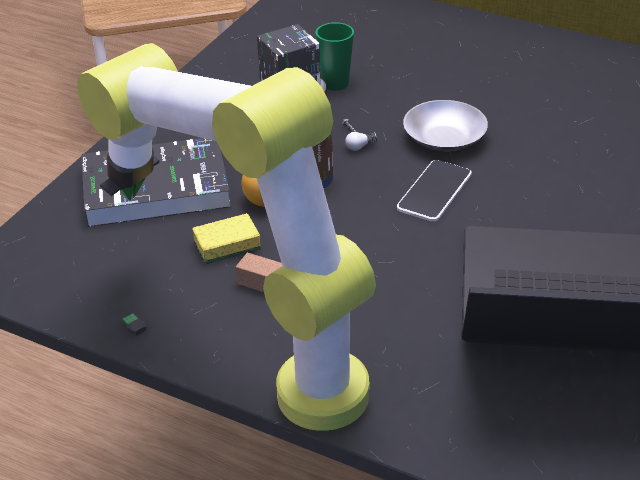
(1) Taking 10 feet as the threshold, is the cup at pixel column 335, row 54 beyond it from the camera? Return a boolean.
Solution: false
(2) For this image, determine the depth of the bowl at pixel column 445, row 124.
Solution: ~6.3 feet
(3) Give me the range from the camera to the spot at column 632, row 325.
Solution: ~4.5 feet
